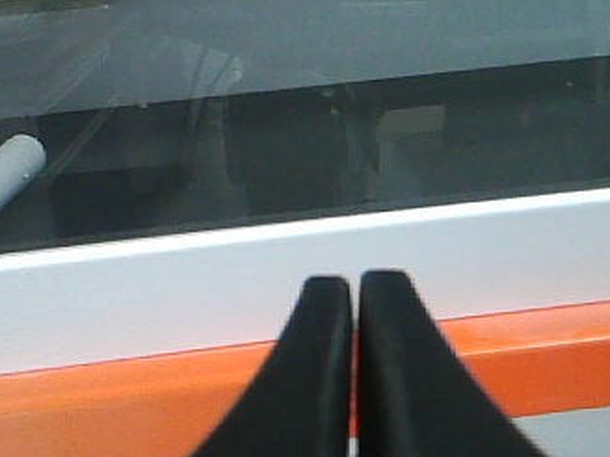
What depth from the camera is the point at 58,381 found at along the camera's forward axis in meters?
0.287

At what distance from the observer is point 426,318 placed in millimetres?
102

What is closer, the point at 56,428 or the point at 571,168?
the point at 56,428

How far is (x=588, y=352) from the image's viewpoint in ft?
0.902

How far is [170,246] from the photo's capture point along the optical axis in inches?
11.06

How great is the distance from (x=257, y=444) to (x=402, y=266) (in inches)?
8.16

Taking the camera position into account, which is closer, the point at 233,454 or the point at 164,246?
the point at 233,454

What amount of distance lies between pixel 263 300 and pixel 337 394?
0.201m

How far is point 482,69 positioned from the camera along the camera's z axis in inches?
39.12

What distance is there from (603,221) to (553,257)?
1.9 centimetres

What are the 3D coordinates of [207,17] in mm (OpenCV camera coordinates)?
(-106, -226, 966)

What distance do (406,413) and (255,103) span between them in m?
0.889

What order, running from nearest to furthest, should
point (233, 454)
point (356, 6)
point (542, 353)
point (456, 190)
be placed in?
point (233, 454) → point (542, 353) → point (456, 190) → point (356, 6)

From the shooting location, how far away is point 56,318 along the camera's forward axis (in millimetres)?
288

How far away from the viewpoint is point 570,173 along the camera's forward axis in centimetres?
66.3

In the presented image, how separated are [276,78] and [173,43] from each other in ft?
0.384

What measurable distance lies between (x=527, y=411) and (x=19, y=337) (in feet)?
0.508

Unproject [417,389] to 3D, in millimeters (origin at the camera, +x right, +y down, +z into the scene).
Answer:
(11, 15, 89)

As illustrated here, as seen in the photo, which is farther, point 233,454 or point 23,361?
point 23,361

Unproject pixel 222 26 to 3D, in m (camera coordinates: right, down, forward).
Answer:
(-0.090, -0.217, 0.971)

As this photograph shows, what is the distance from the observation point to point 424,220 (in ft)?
0.918

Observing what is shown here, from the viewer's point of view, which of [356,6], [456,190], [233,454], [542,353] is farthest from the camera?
[356,6]

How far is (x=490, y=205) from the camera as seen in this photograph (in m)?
0.281
